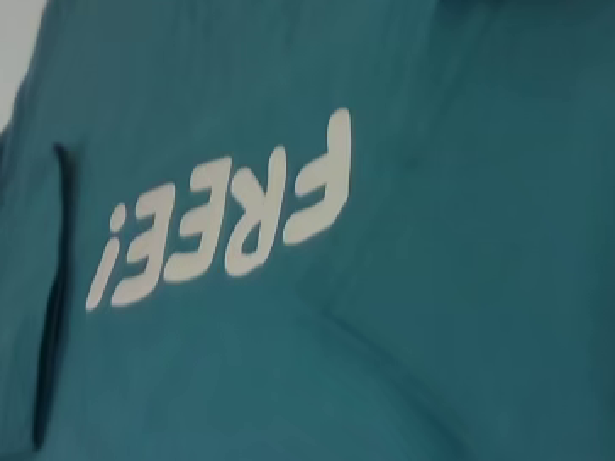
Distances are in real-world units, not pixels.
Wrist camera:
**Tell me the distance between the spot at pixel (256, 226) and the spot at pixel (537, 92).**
about 13.4 centimeters

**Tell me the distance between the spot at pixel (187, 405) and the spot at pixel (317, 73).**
about 13.9 centimeters

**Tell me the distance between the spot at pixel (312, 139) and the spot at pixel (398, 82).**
about 4.5 centimeters

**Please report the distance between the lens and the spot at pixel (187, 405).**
about 37.8 centimeters

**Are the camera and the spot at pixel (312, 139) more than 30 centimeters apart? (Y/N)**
Y

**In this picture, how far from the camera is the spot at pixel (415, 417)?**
about 28.8 centimeters

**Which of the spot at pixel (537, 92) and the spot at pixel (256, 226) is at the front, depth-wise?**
the spot at pixel (537, 92)

